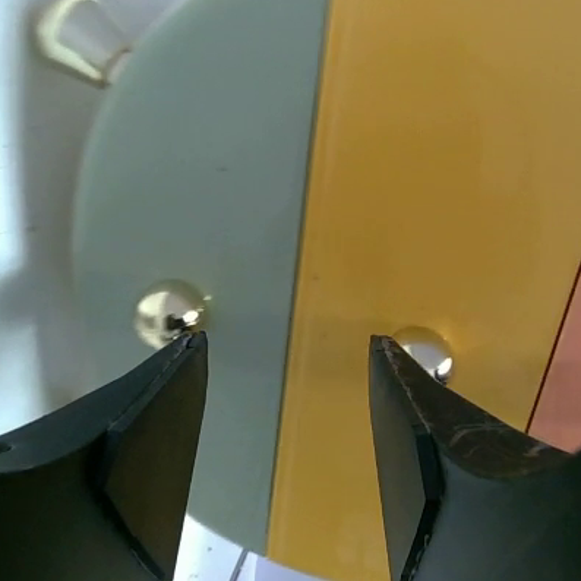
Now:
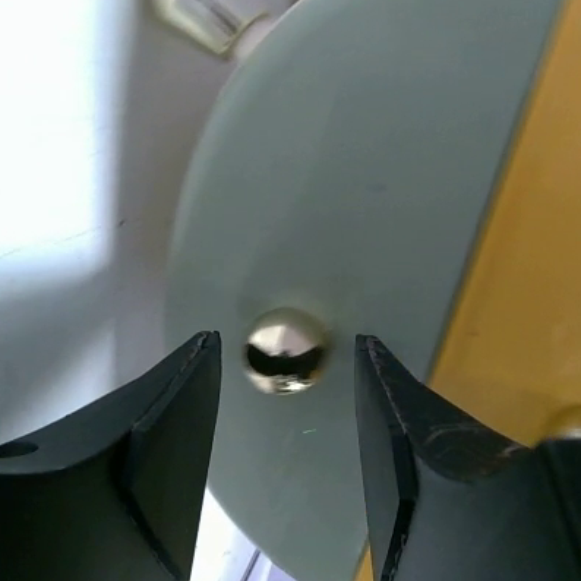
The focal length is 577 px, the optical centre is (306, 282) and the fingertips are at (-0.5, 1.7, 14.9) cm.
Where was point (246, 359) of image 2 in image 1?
[137, 323]
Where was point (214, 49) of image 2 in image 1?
[92, 76]
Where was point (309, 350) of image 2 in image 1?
[189, 310]
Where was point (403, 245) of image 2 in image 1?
[248, 212]
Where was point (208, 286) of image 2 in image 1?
[102, 267]
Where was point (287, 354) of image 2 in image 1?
[171, 316]
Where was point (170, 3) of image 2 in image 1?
[53, 44]
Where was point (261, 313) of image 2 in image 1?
[147, 287]
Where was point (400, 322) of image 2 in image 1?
[259, 277]
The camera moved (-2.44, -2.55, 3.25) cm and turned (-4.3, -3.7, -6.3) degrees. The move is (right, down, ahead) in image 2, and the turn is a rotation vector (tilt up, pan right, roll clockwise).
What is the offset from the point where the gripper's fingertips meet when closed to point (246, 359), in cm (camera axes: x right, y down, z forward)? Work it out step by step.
Same point in image 1: (137, 323)
Lens distortion: small
Corrected for the turn = (137, 323) rotated by (4.3, 3.7, 6.3) degrees = (176, 263)
Shift in y = 263 - 359 = -96 px
Pixels from centre = 263 - 282 = -19 px
Depth = (focal length · move down - pixels from centre · move ahead) / shift = (577 · (-2.55) - (-19) · 3.25) / (-96) = (-1471.35 - (-61.75)) / (-96) = -1409.6 / (-96) = 14.7 cm
Right of the camera = (x - centre x) · depth / focal length = (246 - 306) · 14.7 / 577 = -1.5 cm
Down from the camera = (y - centre y) · depth / focal length = (359 - 282) · 14.7 / 577 = 2.0 cm
From the fingertips = (right, down, depth) - fingertips = (-1.5, 2.0, 14.7) - (-0.5, 1.7, 14.9) = (-1.0, 0.3, -0.2) cm
Would closing now pinch that exact spot? yes
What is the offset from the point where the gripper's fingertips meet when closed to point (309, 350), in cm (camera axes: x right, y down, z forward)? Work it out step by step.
Same point in image 1: (189, 310)
Lens distortion: small
Corrected for the turn = (189, 310) rotated by (4.3, 3.7, 6.3) degrees = (227, 256)
Shift in y = 256 - 350 = -94 px
Pixels from centre = 256 - 282 = -26 px
Depth = (focal length · move down - pixels from centre · move ahead) / shift = (577 · (-2.55) - (-26) · 3.25) / (-94) = (-1471.35 - (-84.5)) / (-94) = -1386.85 / (-94) = 14.8 cm
Right of the camera = (x - centre x) · depth / focal length = (309 - 306) · 14.8 / 577 = 0.1 cm
Down from the camera = (y - centre y) · depth / focal length = (350 - 282) · 14.8 / 577 = 1.7 cm
From the fingertips = (right, down, depth) - fingertips = (0.1, 1.7, 14.8) - (-0.5, 1.7, 14.9) = (0.6, 0.0, -0.1) cm
Would closing now pinch that exact spot? yes
